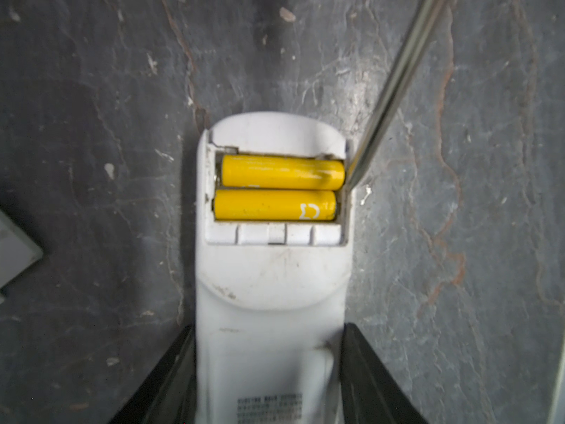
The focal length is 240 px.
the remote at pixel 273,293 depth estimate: 3 in
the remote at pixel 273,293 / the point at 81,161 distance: 3 in
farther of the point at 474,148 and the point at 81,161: the point at 474,148
